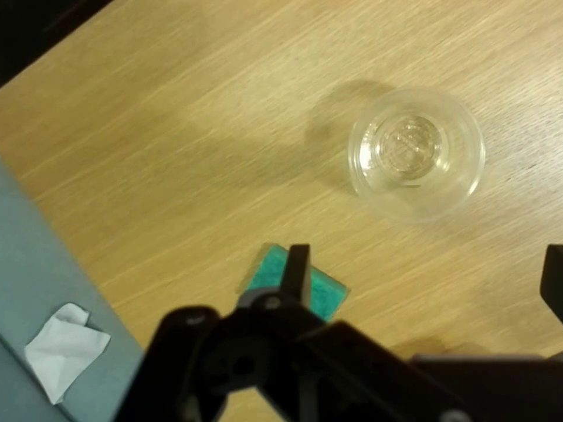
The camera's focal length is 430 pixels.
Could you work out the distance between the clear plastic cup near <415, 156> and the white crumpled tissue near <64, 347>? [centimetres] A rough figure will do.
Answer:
Roughly 75 cm.
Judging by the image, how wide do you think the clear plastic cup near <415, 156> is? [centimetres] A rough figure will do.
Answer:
Roughly 12 cm.
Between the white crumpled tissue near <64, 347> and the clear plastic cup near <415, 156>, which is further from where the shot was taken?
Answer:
The white crumpled tissue, I'd say.
